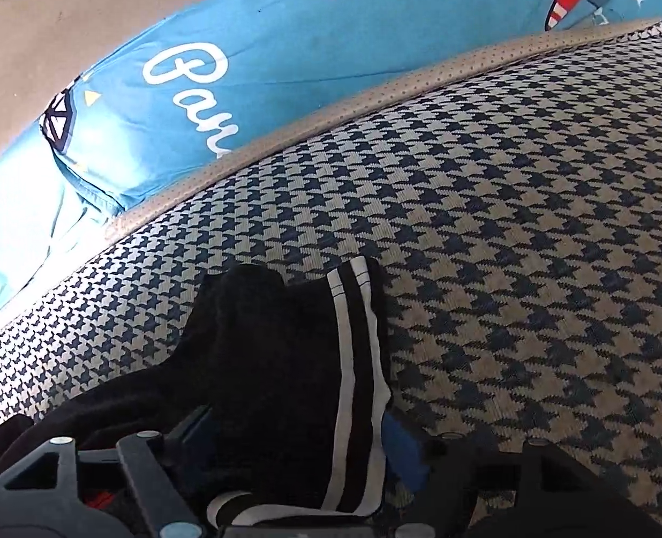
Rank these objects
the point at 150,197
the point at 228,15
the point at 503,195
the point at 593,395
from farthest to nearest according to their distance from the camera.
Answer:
the point at 150,197 → the point at 228,15 → the point at 503,195 → the point at 593,395

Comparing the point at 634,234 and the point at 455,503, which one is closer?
the point at 455,503

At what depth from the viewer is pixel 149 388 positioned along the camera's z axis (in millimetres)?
218

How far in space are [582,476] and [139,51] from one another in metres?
0.46

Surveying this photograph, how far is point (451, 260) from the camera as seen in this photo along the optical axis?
0.738 feet

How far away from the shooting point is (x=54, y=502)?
49mm

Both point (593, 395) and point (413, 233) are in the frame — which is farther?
point (413, 233)

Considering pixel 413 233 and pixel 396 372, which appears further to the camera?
pixel 413 233

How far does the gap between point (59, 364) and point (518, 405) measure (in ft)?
1.21

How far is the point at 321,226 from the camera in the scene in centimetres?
27.8

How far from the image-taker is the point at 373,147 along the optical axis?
317 millimetres

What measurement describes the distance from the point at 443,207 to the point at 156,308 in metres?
0.22

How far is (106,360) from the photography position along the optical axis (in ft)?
0.92

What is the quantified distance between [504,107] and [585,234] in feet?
0.49

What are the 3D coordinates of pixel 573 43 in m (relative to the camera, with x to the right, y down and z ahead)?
(0.275, -0.263, 0.335)

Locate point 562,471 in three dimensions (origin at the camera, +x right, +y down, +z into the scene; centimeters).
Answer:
(5.2, 4.2, 6.8)

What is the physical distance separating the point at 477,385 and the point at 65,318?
38.5 cm

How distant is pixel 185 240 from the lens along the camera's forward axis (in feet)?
1.09

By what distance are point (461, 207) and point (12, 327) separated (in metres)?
0.53

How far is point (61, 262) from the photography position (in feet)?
1.36

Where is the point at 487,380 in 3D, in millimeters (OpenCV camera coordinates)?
(75, 50, 173)

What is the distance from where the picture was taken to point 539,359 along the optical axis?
0.17 m

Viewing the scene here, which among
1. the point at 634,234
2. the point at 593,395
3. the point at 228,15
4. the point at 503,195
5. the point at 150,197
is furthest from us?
the point at 150,197
